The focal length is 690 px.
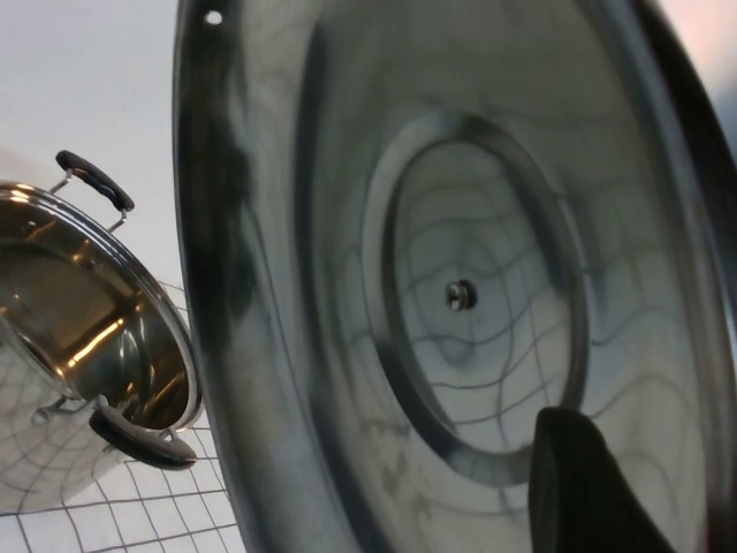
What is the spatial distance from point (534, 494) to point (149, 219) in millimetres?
767

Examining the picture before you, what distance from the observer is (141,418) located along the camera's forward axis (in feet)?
1.838

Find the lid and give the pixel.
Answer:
(461, 278)

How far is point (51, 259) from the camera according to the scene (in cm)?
59.5

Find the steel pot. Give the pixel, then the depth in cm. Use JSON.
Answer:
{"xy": [81, 334], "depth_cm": 60.9}

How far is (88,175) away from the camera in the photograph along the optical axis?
644mm

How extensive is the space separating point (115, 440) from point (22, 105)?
1.182 feet

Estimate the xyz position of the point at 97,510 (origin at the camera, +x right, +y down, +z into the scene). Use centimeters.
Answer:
(-22.0, 18.6, 57.8)

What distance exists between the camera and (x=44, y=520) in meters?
0.524

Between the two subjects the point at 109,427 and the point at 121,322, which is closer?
the point at 109,427

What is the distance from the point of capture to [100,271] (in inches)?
24.02

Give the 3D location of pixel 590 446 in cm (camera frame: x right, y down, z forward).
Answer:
(3.1, 2.2, 9.6)

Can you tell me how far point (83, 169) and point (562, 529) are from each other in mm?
644

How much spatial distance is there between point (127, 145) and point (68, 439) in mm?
349

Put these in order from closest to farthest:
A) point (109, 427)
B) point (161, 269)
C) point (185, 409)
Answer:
1. point (109, 427)
2. point (185, 409)
3. point (161, 269)

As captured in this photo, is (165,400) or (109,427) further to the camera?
(165,400)

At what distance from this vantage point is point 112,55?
614 mm

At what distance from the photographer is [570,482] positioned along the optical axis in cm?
8.7

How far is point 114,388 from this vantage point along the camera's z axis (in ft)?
1.932
